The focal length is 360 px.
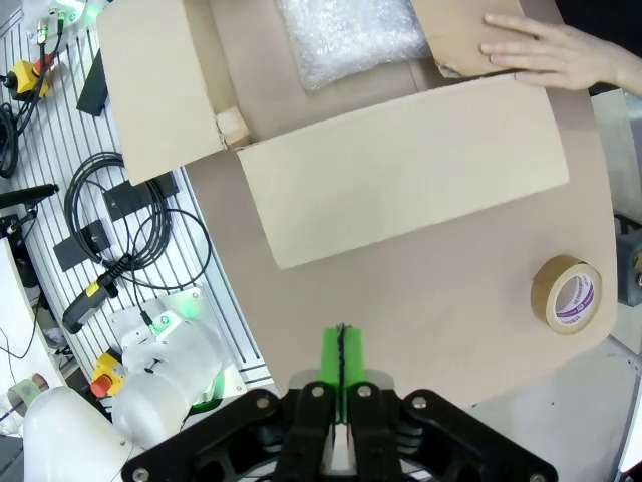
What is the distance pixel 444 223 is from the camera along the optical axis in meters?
0.451

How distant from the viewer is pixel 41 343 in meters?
0.605

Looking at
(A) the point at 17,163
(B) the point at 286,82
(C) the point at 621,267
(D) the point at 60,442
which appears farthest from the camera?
(C) the point at 621,267

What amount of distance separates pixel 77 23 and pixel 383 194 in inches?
27.80

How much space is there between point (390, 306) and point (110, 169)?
554mm

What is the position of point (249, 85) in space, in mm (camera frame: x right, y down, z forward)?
(-92, -208, 414)

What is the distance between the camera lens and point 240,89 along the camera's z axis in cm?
41.6

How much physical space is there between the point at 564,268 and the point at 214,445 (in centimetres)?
49.2

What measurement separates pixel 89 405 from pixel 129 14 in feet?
1.522

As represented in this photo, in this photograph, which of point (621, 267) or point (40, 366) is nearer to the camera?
point (40, 366)

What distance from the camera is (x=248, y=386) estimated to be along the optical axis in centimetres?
68.1

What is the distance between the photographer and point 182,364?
53.4cm

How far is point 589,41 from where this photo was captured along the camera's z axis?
0.267m

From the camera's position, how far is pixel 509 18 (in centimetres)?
28.8

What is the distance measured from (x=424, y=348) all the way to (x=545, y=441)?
191.7 cm

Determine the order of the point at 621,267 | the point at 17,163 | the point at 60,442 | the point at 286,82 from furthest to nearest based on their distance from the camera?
the point at 621,267 > the point at 17,163 > the point at 286,82 > the point at 60,442

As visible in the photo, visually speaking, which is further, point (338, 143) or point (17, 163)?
point (17, 163)

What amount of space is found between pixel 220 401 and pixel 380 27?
2.300 feet

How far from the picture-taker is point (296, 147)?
1.097 feet

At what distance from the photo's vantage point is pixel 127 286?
0.633 m

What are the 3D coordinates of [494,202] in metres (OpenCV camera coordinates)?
(0.173, -0.048, 0.330)

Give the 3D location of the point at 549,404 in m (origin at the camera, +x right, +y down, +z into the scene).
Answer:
(1.245, 0.842, 1.556)

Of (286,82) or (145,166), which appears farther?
(286,82)
